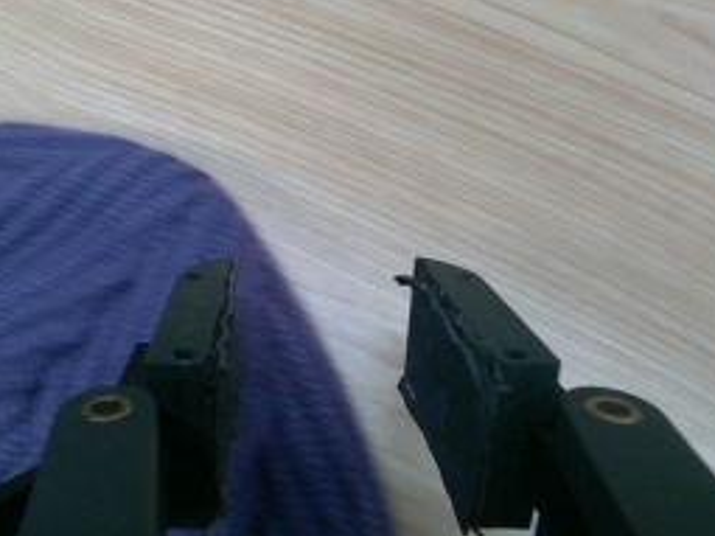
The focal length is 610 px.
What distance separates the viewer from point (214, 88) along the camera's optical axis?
0.156 m

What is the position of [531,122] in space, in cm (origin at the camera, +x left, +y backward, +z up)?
(-4.0, -15.2, 3.5)

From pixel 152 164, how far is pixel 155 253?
0.029 metres

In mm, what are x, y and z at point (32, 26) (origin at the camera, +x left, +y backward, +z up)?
(93, -163, 69)

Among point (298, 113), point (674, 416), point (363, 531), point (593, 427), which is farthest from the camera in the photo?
point (298, 113)

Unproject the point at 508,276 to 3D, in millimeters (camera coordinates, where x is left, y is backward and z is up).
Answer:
(-33, -141, -2)

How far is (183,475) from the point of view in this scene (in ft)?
0.238

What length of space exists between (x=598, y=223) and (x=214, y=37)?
0.106 m

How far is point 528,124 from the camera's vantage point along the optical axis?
15.2 cm

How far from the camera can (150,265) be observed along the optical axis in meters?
0.128

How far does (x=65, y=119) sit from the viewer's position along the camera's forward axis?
0.154 meters

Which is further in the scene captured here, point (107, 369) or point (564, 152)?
point (564, 152)

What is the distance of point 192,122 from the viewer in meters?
0.153

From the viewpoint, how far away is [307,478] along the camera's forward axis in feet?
0.340

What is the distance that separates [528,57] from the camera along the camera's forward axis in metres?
0.157

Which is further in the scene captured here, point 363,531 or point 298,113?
point 298,113

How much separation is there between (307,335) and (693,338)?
3.17 inches

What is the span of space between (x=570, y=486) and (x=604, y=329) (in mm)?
78

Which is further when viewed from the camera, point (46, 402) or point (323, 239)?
point (323, 239)

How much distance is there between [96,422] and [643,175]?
0.429 ft

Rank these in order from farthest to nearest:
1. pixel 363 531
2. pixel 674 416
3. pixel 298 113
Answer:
pixel 298 113, pixel 674 416, pixel 363 531

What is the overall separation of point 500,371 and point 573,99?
101mm

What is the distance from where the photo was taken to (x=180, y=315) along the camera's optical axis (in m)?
0.081
